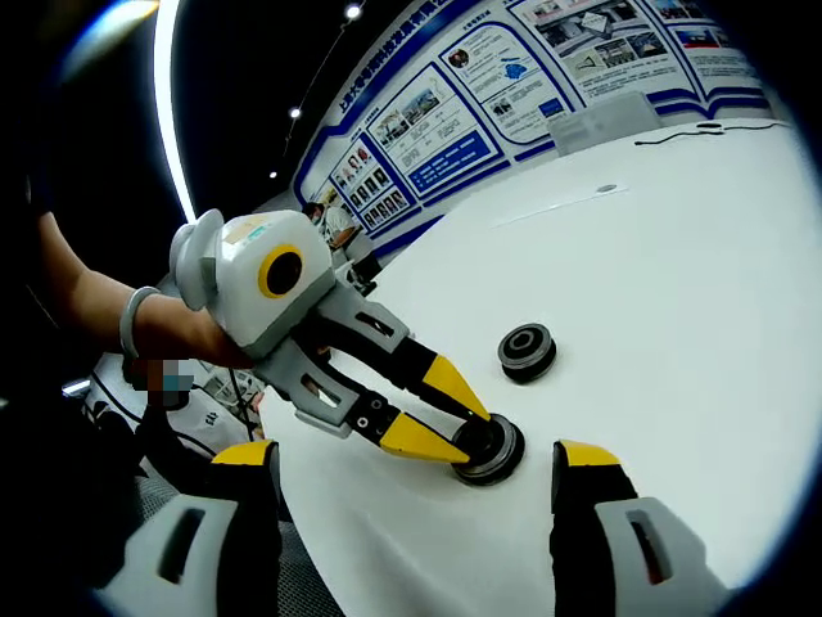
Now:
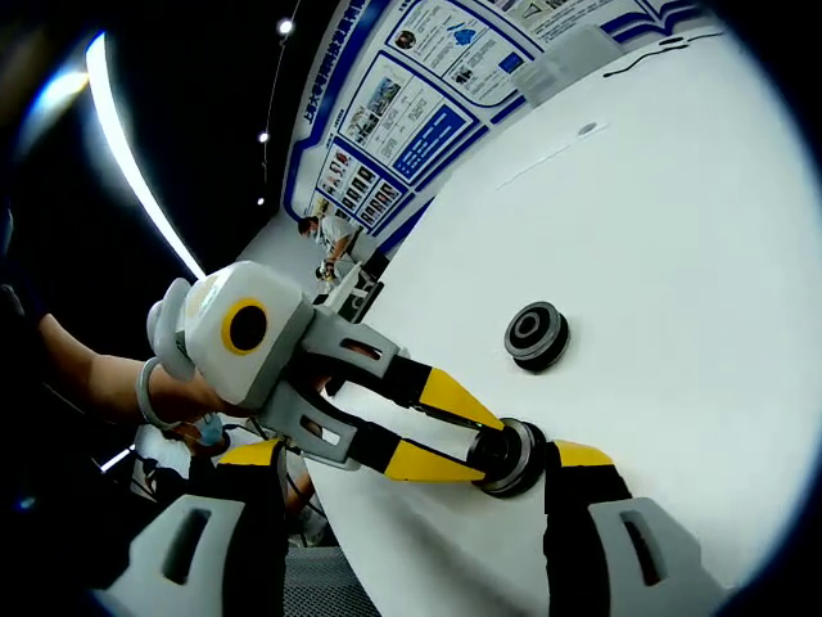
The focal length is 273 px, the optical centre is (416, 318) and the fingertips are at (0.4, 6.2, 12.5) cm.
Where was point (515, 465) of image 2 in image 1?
[495, 455]
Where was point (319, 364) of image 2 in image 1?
[329, 330]
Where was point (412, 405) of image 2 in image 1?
[408, 387]
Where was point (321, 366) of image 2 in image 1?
[330, 334]
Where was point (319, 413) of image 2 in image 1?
[322, 374]
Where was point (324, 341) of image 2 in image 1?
[340, 310]
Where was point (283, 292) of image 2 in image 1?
[320, 251]
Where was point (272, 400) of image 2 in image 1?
[276, 353]
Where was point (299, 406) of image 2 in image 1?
[303, 365]
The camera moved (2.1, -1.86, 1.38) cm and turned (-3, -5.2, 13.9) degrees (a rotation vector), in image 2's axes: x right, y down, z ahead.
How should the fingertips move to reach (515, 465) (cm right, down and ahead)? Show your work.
In image 1: (495, 455)
Lens distortion: too large to triangulate
Depth ≈ 10.9 cm
Right of the camera ≈ 4.7 cm
Down from the camera ≈ 6.9 cm
From the fingertips = (right, down, depth) - fingertips = (4.7, 6.9, 10.9) - (0.4, 6.2, 12.5) = (4.3, 0.7, -1.6) cm
Between the fingers? maybe
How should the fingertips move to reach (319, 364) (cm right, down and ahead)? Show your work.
In image 1: (329, 330)
Lens distortion: small
With the camera's turn undone = (329, 330) rotated by (3, 5.2, -13.9) degrees = (359, 333)
Disparity in x = 359 - 319 = 40 px
Pixels from centre = 359 - 416 = -57 px
Depth = (focal length · move right - pixels from centre · move ahead) / disparity = (273 · 2.1 - (-57) · 1.38) / 40 = (573.3 - (-78.66)) / 40 = 651.96 / 40 = 16.3 cm
Right of the camera ≈ -6.1 cm
Down from the camera ≈ 2.9 cm
From the fingertips = (right, down, depth) - fingertips = (-6.1, 2.9, 16.3) - (0.4, 6.2, 12.5) = (-6.5, -3.3, 3.8) cm
Between the fingers? no
